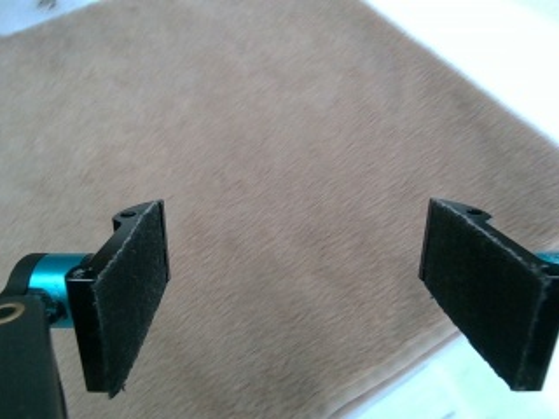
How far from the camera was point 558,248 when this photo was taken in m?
0.21

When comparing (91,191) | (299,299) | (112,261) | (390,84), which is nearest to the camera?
(112,261)

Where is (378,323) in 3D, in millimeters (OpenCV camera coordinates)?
(47, 55, 185)

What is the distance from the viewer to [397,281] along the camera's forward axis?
7.71 inches

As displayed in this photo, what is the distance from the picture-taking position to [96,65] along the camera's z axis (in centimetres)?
28.7

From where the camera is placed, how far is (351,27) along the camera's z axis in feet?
1.02

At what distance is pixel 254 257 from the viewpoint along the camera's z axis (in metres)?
0.20

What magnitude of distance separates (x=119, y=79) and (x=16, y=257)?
0.15 meters

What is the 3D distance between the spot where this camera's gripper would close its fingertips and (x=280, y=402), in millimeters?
94

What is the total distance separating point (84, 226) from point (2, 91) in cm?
15.1

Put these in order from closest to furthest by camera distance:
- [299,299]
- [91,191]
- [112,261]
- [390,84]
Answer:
[112,261]
[299,299]
[91,191]
[390,84]

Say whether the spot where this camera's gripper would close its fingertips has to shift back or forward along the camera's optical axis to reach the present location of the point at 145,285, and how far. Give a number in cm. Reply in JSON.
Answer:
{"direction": "back", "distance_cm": 2.5}

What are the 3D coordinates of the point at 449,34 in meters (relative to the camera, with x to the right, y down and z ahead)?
(0.133, -0.138, 0.305)

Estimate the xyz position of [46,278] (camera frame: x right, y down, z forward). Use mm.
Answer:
(-45, 13, 71)

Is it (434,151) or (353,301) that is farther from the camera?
(434,151)

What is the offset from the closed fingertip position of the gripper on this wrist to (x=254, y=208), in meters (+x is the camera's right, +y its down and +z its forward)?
(-0.016, -0.007, 0.105)

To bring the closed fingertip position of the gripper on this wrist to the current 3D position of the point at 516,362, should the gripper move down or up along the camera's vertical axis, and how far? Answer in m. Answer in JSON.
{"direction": "down", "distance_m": 0.022}

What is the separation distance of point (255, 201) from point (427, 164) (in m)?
0.11

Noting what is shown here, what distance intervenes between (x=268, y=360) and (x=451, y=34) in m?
0.28

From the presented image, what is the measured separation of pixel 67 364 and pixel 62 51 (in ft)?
0.82

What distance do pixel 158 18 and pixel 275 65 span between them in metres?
0.12

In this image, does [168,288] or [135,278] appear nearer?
[135,278]

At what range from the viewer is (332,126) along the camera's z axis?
0.25m

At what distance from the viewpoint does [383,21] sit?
1.030 feet

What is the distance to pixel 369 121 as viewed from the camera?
255 mm

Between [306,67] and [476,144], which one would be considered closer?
[476,144]

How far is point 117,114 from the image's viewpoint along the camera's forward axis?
0.26 meters
